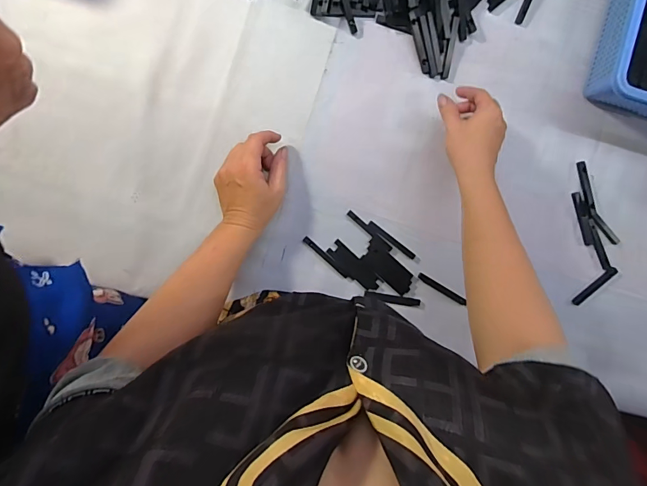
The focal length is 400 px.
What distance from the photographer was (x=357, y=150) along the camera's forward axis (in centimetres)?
52.4

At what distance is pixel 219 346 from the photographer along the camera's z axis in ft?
0.916

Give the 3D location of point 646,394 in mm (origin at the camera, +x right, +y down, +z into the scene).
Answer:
(469, 218, 571)

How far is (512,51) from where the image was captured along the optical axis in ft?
1.696

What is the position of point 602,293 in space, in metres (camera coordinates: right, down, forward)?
(0.396, 0.070, 0.551)

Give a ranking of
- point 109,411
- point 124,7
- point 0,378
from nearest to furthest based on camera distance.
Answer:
point 109,411, point 0,378, point 124,7

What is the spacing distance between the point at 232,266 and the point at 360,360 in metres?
0.221

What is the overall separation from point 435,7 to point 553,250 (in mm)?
368

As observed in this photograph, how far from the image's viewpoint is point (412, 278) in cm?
53.9

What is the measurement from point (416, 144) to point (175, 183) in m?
0.320

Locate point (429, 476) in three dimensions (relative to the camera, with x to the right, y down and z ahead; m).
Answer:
(0.058, 0.125, 0.221)

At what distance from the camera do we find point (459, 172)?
0.433m

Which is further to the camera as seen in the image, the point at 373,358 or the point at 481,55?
the point at 481,55

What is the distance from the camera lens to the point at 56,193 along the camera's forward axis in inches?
20.26

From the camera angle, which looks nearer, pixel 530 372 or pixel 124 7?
pixel 530 372

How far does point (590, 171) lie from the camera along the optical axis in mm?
540

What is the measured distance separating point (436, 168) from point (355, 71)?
169mm

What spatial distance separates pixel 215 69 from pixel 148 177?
0.538ft

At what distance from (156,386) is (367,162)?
0.372m

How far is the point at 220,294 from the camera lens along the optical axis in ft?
1.462

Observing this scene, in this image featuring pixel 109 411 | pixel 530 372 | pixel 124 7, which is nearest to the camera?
pixel 109 411

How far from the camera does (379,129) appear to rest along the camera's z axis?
0.522m

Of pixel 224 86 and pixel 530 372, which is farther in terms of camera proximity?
pixel 224 86
